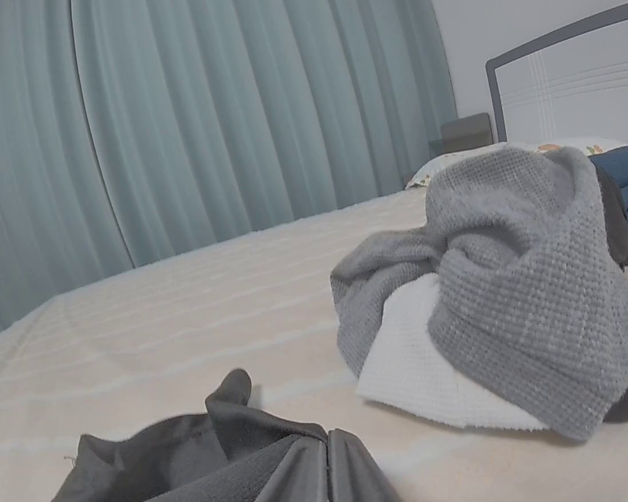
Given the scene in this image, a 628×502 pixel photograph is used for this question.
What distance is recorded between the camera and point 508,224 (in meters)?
0.126

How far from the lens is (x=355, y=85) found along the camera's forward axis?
1.295 metres

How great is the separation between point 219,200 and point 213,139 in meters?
0.259

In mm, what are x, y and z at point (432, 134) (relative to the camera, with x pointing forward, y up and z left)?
(1410, 604, -600)

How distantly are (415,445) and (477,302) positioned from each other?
7.5cm

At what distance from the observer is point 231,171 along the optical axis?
122.1 centimetres

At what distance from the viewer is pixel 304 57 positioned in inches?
47.66

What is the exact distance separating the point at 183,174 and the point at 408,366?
1269 millimetres

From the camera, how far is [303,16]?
3.819 feet

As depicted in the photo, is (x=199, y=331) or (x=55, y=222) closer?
(x=199, y=331)

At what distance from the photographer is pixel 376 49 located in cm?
126.7

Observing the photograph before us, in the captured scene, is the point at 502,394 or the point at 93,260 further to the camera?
the point at 93,260

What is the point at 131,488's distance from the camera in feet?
0.296

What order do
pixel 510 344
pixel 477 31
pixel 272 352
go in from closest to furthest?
1. pixel 510 344
2. pixel 272 352
3. pixel 477 31

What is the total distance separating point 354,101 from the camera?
1283 millimetres

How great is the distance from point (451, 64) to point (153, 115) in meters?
1.375

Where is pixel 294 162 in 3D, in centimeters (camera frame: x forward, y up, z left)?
(128.8, 38.9, 8.6)

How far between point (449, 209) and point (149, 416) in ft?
0.821

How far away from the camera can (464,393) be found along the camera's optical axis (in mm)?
112

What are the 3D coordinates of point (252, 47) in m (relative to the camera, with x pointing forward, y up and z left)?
(1.149, 0.890, 0.265)

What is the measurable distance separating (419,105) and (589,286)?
1.524m

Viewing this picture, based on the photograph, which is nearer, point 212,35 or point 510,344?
point 510,344

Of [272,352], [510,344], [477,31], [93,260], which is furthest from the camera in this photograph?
[93,260]
